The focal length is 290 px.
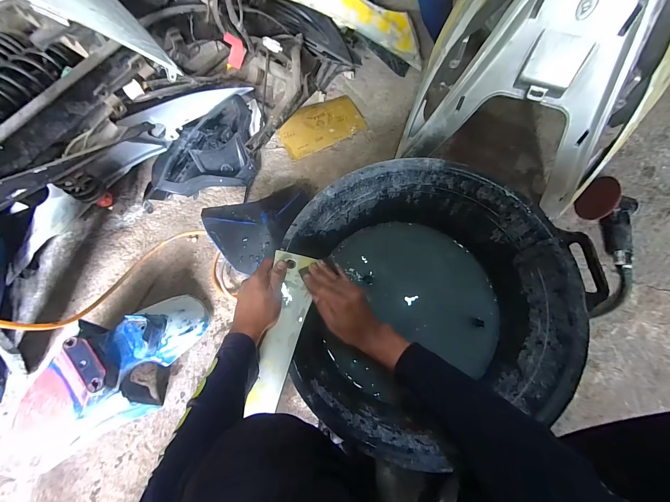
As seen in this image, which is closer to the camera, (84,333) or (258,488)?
(258,488)

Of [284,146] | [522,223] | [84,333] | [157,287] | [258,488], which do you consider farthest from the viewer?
[284,146]

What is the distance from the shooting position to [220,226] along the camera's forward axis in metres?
0.61

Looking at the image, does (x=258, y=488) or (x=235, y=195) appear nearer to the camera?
(x=258, y=488)

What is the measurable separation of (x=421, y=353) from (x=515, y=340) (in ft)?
0.73

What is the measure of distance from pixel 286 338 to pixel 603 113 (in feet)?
1.96

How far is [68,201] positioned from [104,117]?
419 millimetres

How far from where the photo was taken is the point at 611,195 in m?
0.58

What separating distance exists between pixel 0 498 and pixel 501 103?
4.425 ft

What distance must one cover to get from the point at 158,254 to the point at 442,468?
0.72m

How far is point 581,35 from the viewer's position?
0.39m

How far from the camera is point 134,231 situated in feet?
2.40

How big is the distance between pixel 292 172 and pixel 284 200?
0.13m

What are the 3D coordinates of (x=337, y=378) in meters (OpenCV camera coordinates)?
(0.004, 0.226, 0.514)

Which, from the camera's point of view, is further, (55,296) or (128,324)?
(55,296)

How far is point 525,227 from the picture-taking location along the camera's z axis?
467mm

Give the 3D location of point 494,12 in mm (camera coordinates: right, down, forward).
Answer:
(254, -381, 463)

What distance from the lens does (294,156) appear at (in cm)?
76.0

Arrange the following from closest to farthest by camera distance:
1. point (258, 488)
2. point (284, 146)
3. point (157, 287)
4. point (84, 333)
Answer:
point (258, 488) → point (84, 333) → point (157, 287) → point (284, 146)

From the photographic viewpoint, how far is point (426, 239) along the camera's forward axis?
24.34 inches

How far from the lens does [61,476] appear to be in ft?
1.85

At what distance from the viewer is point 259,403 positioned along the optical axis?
0.43 m

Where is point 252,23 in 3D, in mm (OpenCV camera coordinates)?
(-153, -420, 535)
